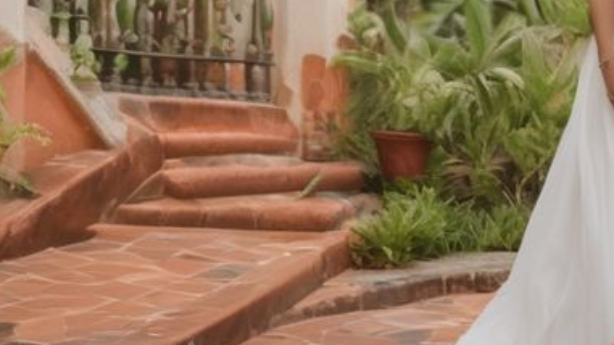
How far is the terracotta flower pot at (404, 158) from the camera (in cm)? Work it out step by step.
Edge pixels: (374, 147), (431, 147)
Physical span ≈ 28.7 cm
Span in the image = 431 − 374 = 57 px
Focal length ≈ 1540 px
Distance = focal length × physical span ÷ span in the image = 1540 × 28.7 ÷ 57 = 775.4 cm
